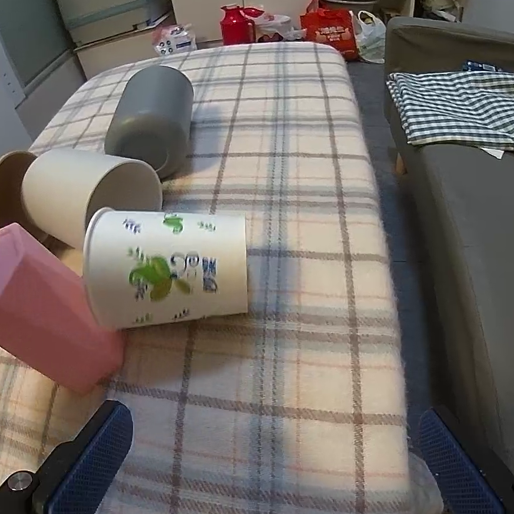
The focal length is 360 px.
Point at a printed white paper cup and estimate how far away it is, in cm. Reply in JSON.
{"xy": [151, 267], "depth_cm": 16.3}
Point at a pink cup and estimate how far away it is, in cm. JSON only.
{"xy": [36, 313], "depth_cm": 13.9}
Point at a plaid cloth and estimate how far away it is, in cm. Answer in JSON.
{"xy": [507, 111], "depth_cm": 57.2}
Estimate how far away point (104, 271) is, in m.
0.158
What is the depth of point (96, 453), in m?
0.082
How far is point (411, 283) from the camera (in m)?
0.724
